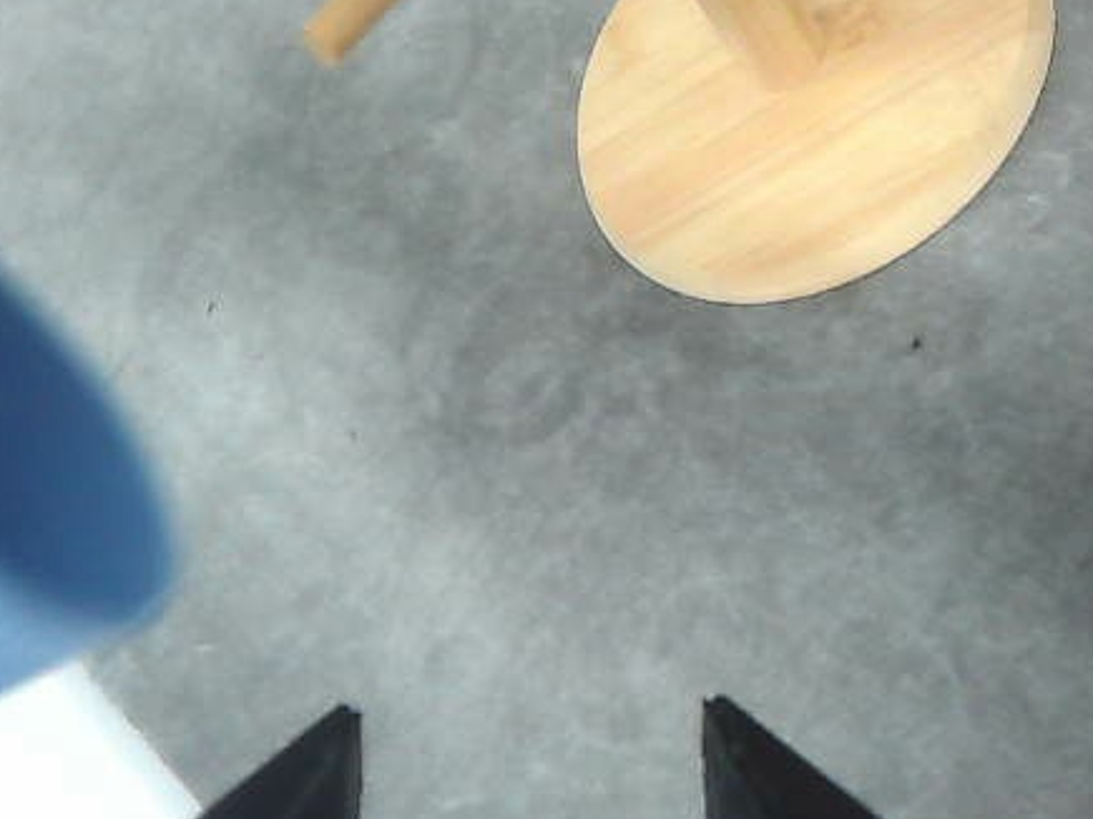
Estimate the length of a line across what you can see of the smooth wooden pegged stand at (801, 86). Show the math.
True span ≈ 14.9 cm
Edges: (584, 86), (1041, 86)
Apparent span = 1041 - 584 = 457 px
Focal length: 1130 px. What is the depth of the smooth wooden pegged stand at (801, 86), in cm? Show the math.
Depth = focal length × true span / apparent span = 1130 × 14.9 / 457 = 36.8 cm
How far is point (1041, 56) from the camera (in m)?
0.316
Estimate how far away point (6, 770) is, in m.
0.478
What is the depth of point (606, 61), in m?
0.394
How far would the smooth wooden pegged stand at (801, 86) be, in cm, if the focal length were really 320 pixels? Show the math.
Depth = focal length × true span / apparent span = 320 × 14.9 / 457 = 10.4 cm
